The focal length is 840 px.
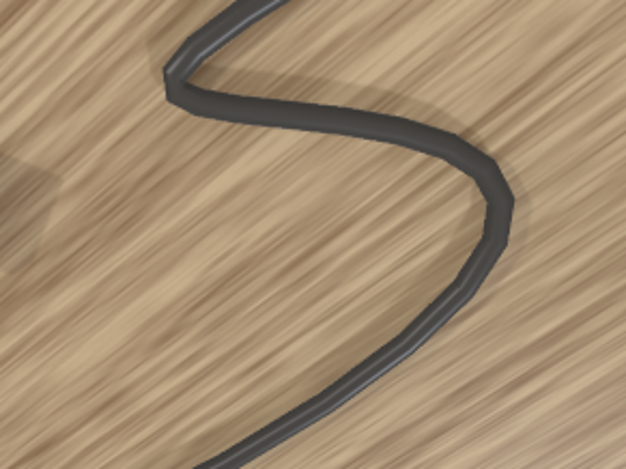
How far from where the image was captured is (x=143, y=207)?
0.224 metres

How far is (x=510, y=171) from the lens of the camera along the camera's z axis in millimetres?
234

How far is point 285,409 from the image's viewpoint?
0.251 meters

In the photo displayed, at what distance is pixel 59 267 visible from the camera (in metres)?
0.227

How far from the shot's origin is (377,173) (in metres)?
0.229
